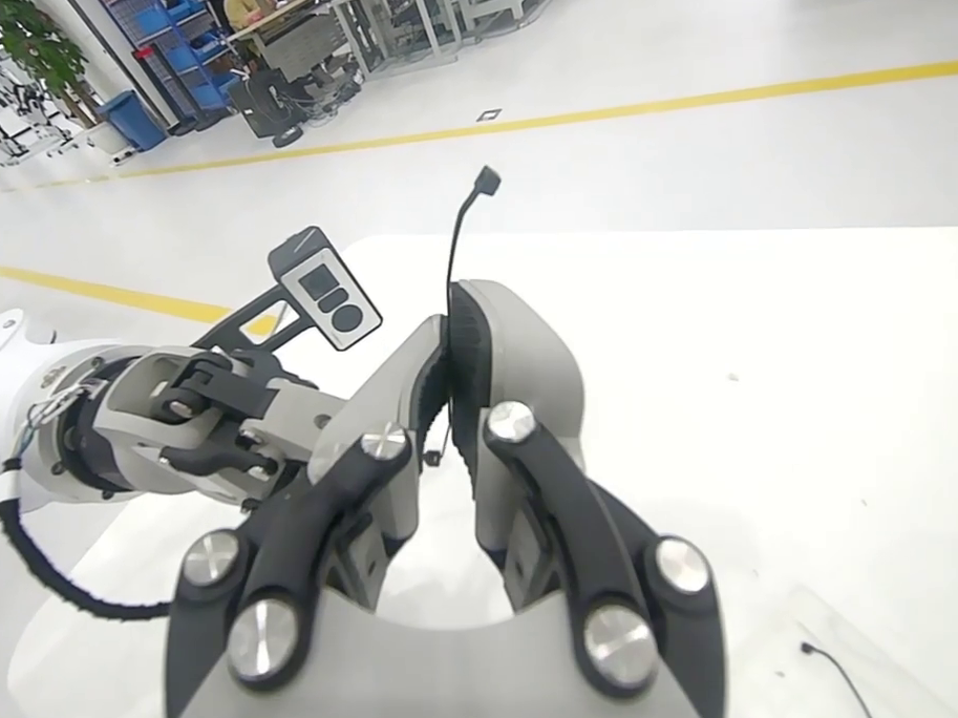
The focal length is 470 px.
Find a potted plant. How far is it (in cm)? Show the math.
Pixel: (17, 18)
Endpoints: (10, 56), (46, 15)
Apparent size = √((46 - 10)² + (56 - 15)²) = 55 px
Actual size ≈ 50.1 cm
Depth = focal length · actual size / apparent size = 470 · 50.1 / 55 = 428.1 cm
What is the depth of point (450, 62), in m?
3.570
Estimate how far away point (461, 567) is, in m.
0.324
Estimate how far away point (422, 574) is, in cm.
32.9
